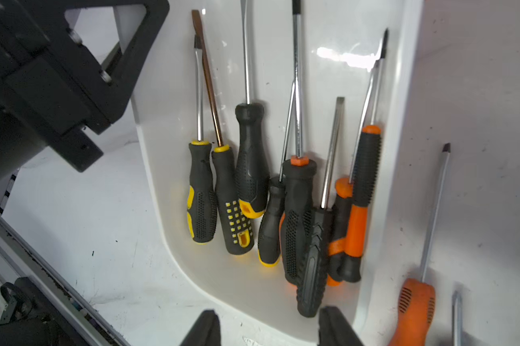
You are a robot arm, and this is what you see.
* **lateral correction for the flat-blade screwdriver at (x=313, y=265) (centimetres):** right: 3.0
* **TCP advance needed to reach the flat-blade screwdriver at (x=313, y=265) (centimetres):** 7.7
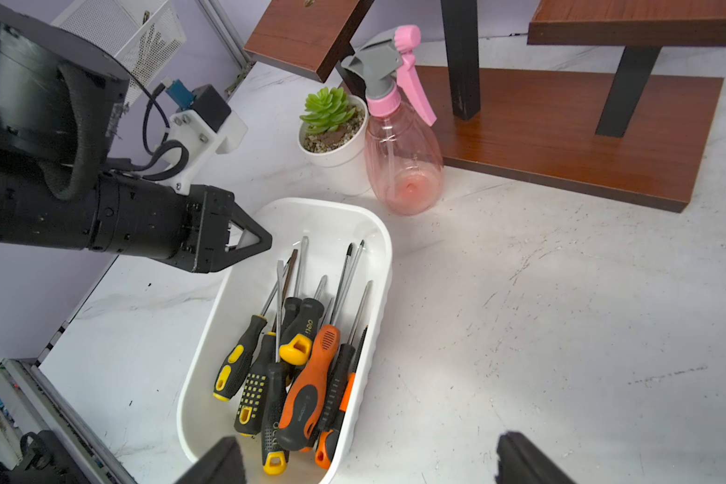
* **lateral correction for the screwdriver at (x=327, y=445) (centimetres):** left: 3.5
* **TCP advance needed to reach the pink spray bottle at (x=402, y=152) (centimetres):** 28.4
